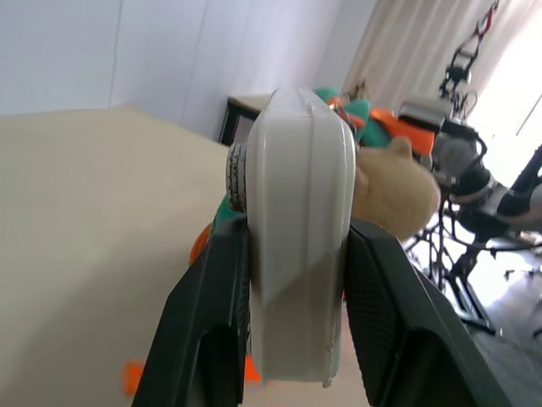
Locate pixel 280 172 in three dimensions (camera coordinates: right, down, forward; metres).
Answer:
(0.002, -0.008, 0.081)

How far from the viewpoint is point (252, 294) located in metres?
0.09

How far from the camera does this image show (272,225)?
8.3cm

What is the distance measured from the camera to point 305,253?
0.08 metres

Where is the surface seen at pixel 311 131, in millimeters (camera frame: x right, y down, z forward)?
(10, -18, 81)

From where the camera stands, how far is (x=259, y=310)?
9.2 cm

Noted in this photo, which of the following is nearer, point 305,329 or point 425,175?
point 305,329

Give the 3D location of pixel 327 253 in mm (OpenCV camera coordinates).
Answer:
(14, 12, 83)

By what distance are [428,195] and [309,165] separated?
0.18m

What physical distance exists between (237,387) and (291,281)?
0.091ft

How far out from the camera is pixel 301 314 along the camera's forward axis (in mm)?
90

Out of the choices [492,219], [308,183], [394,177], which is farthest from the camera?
[492,219]

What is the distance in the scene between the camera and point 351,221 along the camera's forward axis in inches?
3.59

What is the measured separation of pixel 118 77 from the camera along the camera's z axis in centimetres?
84.6

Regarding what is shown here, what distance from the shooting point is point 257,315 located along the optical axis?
94 millimetres

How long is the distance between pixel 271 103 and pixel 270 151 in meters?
0.03

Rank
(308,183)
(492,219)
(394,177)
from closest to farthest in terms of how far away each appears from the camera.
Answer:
(308,183) → (394,177) → (492,219)

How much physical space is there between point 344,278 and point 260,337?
31 mm

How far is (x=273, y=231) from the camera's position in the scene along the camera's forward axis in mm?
83

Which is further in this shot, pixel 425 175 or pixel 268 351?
pixel 425 175
